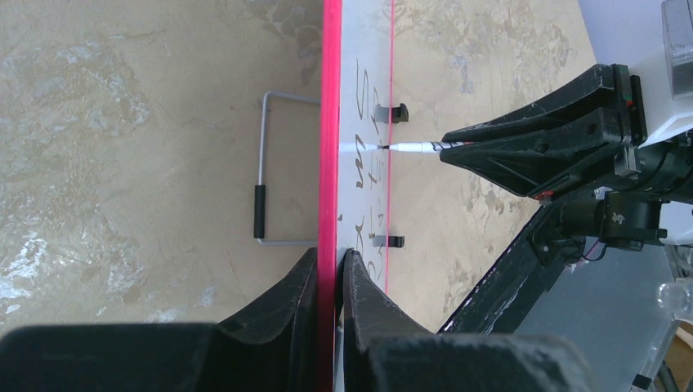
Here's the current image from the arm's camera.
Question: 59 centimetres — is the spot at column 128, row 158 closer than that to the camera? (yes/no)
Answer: yes

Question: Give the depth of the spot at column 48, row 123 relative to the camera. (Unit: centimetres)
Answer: roughly 26.8 centimetres

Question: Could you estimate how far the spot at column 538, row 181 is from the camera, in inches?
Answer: roughly 10.7 inches

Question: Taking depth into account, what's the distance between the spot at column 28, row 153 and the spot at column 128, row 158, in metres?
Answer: roughly 0.064 metres

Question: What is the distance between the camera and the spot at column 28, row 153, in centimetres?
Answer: roughly 26.3 centimetres

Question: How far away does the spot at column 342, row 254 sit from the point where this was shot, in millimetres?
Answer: roughly 129 millimetres

